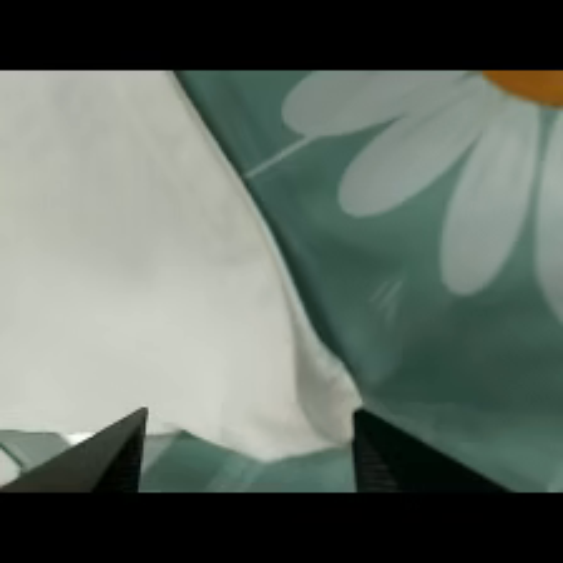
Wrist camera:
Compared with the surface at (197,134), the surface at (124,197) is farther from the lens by 3 cm.
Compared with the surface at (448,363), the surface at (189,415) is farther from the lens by 8 cm.
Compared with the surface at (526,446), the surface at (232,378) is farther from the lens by 5 cm.
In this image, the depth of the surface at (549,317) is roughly 12 cm.
